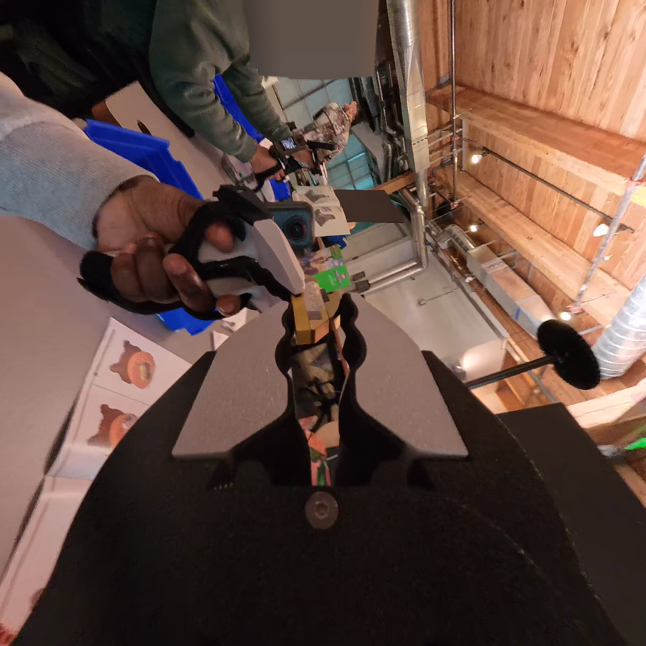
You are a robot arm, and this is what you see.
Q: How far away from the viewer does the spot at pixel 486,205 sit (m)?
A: Roughly 4.125 meters
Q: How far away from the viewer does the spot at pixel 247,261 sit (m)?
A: Roughly 0.190 meters
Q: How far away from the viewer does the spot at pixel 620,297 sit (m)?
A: Roughly 2.684 meters
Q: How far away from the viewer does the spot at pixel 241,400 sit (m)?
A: Roughly 0.075 meters
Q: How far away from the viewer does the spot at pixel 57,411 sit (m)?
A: Roughly 0.278 meters
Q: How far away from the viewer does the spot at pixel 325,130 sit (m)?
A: Roughly 2.806 meters
